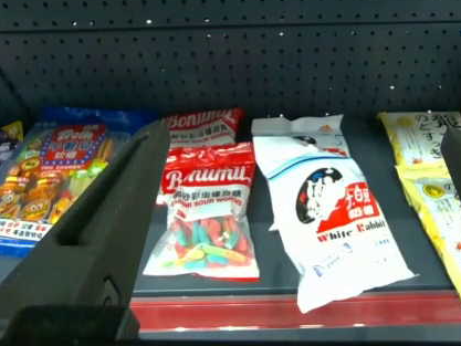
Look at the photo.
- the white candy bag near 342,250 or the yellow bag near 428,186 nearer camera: the white candy bag
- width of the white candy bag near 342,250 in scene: 4.6 in
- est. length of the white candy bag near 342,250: 7.1 in
